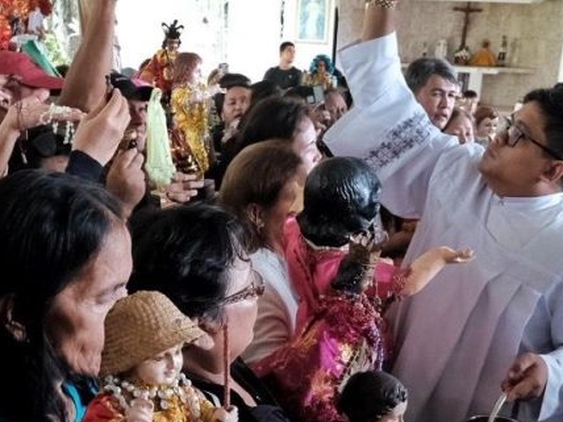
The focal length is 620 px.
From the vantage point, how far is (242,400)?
109cm

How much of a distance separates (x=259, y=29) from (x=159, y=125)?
30.5ft

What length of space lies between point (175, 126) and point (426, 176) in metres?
1.24

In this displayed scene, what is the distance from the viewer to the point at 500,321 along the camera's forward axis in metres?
1.51

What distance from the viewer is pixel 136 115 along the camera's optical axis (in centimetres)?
217

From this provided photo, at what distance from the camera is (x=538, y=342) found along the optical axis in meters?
1.53

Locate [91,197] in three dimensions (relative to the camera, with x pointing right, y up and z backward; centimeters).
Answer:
(-24, 2, -80)

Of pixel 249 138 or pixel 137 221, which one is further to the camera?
pixel 249 138

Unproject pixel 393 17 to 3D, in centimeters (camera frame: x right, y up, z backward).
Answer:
(32, 56, -177)

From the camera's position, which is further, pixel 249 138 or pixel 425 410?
pixel 249 138

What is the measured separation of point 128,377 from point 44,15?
224 centimetres

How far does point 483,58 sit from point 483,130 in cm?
1123

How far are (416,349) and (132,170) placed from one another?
0.85 metres

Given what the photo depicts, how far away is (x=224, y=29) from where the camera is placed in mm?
10495

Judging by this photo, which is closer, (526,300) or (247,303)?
(247,303)

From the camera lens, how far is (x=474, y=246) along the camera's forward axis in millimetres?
1594

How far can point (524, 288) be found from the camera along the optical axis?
1475 millimetres

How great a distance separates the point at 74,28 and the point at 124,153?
4.13m

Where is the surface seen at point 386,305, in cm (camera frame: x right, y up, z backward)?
(23, -21, -140)

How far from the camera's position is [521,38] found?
14169 mm

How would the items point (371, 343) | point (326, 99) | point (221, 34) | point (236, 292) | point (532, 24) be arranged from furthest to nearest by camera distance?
1. point (532, 24)
2. point (221, 34)
3. point (326, 99)
4. point (371, 343)
5. point (236, 292)

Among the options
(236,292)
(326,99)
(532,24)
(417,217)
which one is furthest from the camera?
(532,24)

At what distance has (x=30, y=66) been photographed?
163cm
